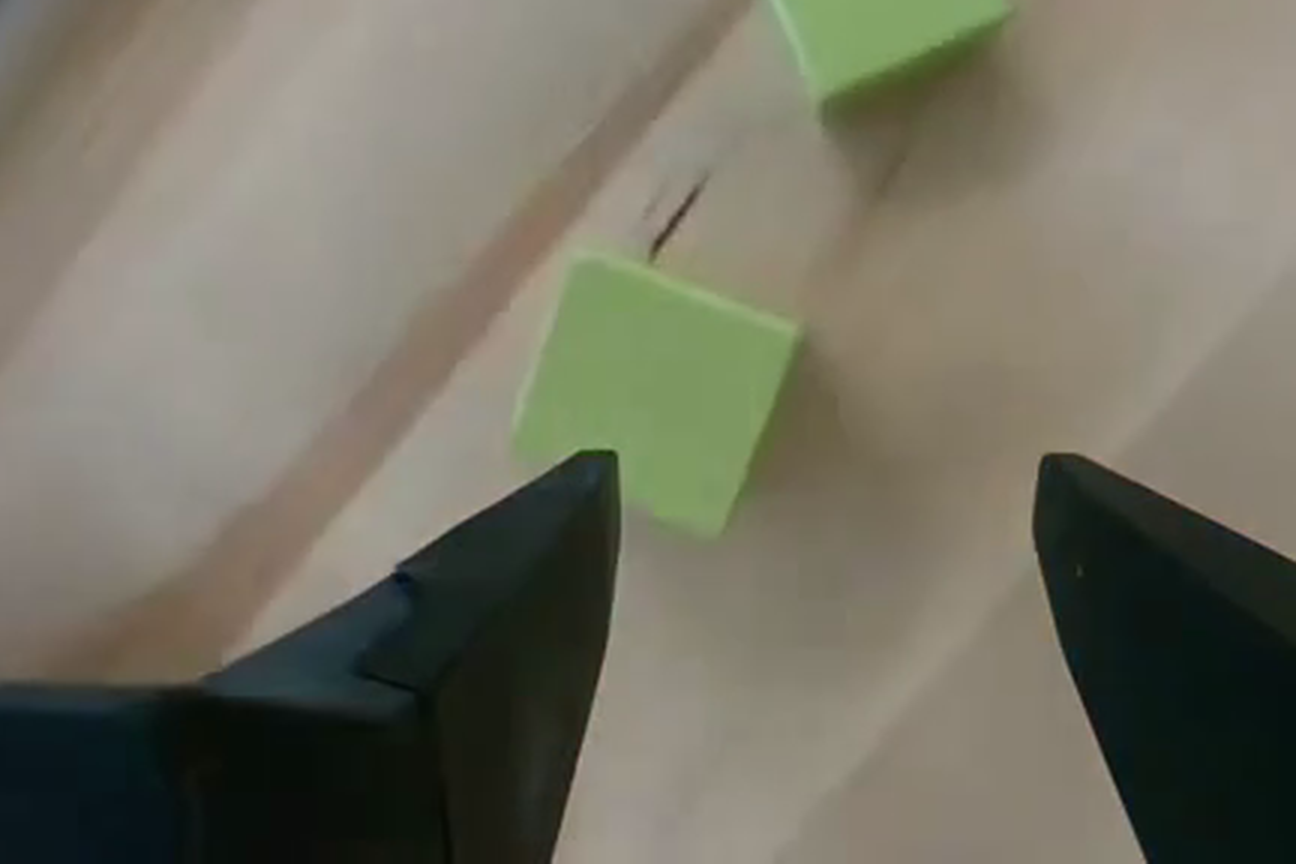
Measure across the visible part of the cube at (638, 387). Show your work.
Actual size ~ 3.0 cm
Edge pixels: (541, 348), (761, 436)
Size in the image = sqrt((761 - 541)**2 + (436 - 348)**2) = 237 px
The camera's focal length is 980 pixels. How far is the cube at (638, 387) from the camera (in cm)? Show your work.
Distance = focal length * actual size / size in the image = 980 * 3.0 / 237 = 12.4 cm
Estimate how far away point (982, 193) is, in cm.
14.7
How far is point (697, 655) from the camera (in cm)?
15.0
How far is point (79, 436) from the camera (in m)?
0.154
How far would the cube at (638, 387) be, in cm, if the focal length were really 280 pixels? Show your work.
Distance = focal length * actual size / size in the image = 280 * 3.0 / 237 = 3.5 cm
